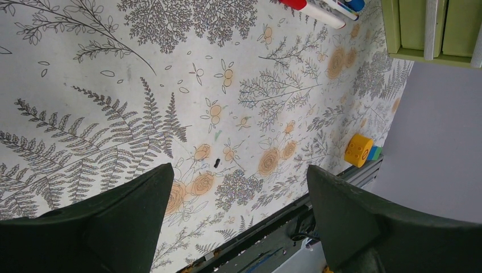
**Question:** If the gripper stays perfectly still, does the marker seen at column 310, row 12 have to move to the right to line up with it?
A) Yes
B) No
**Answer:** B

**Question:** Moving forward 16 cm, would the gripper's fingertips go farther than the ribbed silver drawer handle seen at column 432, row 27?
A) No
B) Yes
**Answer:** A

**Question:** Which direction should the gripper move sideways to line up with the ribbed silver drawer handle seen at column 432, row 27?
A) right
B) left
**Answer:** A

